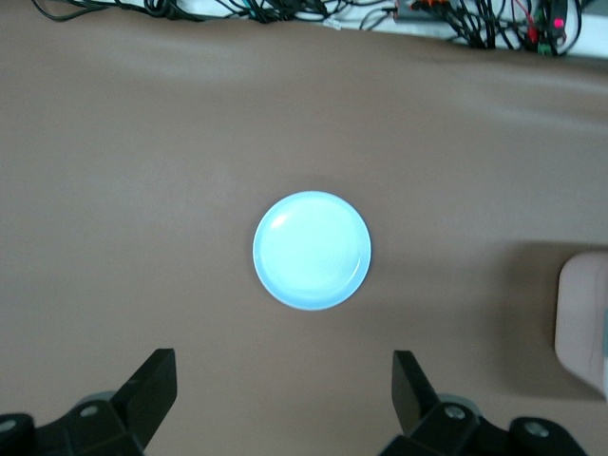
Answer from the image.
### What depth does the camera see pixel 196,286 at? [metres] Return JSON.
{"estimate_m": 0.595}

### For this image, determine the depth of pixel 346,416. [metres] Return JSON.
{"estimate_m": 0.597}

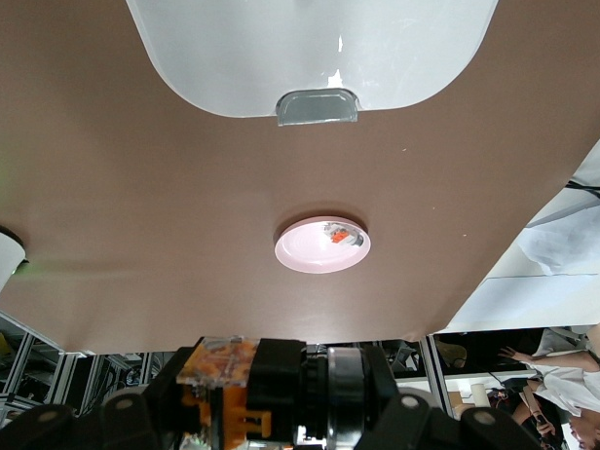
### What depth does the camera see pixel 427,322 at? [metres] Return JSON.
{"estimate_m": 1.149}

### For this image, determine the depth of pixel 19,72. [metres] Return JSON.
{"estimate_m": 0.421}

